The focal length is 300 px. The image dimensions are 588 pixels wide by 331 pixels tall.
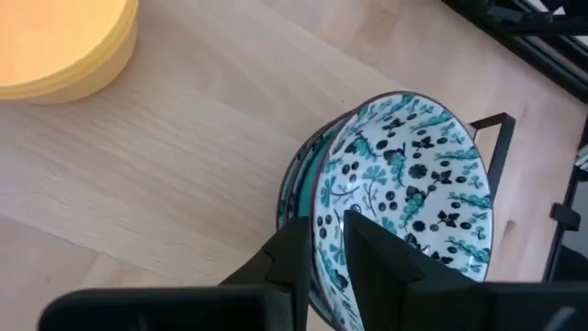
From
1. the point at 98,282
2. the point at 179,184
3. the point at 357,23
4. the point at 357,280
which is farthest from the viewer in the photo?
the point at 357,23

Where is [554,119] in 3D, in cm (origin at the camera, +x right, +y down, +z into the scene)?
(42.7, -8.1, 48.6)

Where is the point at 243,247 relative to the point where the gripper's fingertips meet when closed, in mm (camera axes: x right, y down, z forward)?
(-45, 33, 86)

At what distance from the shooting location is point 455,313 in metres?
0.042

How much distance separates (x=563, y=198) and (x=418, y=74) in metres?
0.316

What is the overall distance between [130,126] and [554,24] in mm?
581

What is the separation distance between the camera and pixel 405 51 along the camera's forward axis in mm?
425

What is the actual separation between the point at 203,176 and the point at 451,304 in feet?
0.565

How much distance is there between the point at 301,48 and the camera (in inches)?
8.87

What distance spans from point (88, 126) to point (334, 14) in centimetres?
34.0

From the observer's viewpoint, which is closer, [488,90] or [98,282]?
[98,282]

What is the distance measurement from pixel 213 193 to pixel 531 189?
49.6cm

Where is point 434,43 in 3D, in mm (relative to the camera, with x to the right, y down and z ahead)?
(205, -187, 439)

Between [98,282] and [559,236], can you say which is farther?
[559,236]

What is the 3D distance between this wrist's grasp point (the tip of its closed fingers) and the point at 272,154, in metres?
0.105

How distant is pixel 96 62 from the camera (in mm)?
142

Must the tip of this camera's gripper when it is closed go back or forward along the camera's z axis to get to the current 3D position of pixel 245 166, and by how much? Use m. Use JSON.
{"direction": "forward", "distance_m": 0.091}

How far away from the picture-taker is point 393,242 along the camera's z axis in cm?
7.8

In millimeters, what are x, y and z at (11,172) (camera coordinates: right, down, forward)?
(-162, 2, 168)

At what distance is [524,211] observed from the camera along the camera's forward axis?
450 mm

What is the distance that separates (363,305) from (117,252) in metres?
0.157

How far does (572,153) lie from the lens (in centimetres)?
48.8

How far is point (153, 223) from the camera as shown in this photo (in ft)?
0.602

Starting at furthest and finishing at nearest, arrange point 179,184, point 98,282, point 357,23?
point 357,23, point 98,282, point 179,184

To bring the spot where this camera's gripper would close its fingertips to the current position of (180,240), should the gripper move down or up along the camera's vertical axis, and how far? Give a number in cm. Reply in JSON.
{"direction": "down", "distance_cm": 2.6}

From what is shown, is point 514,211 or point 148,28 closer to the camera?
point 148,28

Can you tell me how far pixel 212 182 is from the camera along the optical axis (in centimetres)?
19.4
